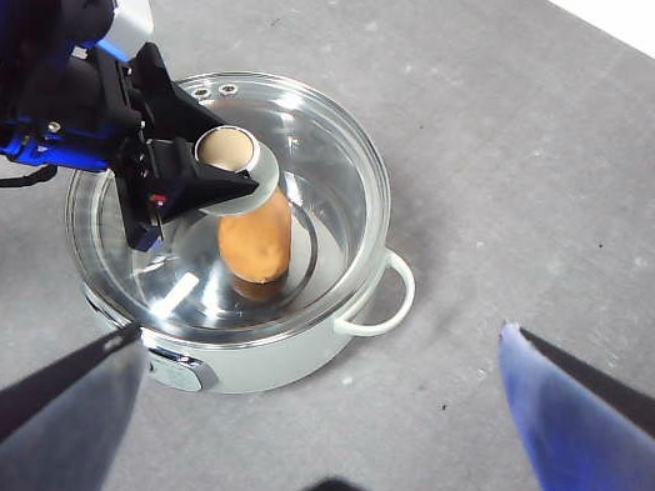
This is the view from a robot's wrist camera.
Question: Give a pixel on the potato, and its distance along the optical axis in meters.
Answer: (255, 243), 0.445 meters

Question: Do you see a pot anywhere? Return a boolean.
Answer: true

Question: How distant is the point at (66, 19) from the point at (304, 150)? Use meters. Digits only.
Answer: 0.253

